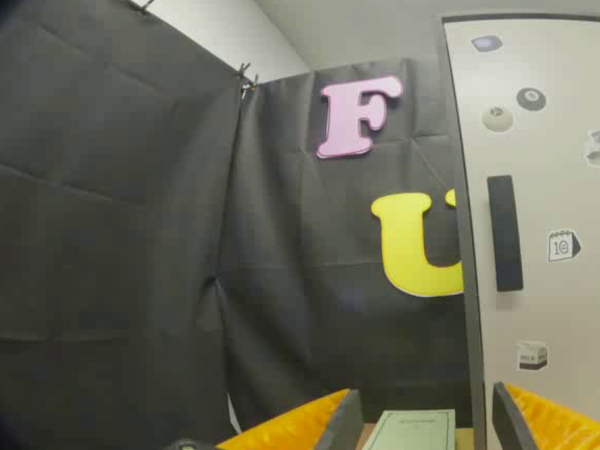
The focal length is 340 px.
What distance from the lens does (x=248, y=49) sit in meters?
2.060

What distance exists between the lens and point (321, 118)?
115.0 centimetres

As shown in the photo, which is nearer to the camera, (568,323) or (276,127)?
(568,323)

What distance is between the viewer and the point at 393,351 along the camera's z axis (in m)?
0.820

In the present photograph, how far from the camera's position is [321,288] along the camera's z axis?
959 millimetres

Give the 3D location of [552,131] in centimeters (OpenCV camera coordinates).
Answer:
(31.7, -14.6, 32.5)

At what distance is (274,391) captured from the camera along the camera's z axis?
94.6 centimetres

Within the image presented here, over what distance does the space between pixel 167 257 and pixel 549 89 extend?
1.001 metres

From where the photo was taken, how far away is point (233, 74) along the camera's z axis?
1307 millimetres

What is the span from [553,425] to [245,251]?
40.97 inches

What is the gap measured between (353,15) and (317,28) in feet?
1.179

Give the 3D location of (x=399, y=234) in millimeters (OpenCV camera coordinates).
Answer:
(271, 31, 882)

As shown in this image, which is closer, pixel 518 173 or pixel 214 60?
pixel 518 173

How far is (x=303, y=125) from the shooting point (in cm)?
116.0

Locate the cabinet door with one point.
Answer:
(591, 242)

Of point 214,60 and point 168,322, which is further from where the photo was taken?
point 214,60

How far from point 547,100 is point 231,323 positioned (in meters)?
1.058

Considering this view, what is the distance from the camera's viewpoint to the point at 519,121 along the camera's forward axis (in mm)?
352
